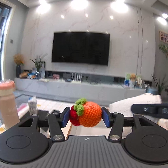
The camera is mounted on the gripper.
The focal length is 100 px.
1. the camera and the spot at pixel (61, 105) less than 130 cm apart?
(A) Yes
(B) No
(A)
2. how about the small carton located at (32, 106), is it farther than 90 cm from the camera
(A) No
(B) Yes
(A)
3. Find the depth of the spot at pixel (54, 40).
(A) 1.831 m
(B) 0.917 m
(A)
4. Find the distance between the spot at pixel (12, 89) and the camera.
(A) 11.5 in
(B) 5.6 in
(A)
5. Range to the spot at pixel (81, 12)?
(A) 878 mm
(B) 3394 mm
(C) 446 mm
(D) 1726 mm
(D)
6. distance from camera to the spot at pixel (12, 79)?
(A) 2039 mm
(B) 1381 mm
(A)
